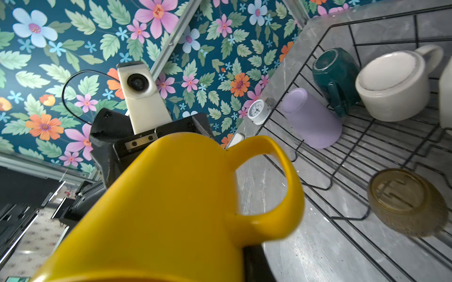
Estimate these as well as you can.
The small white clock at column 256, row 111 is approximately 79mm in width.
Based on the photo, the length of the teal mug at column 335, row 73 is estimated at 125mm.
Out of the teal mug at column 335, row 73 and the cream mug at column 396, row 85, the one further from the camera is the teal mug.
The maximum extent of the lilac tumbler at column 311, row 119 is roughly 146mm.
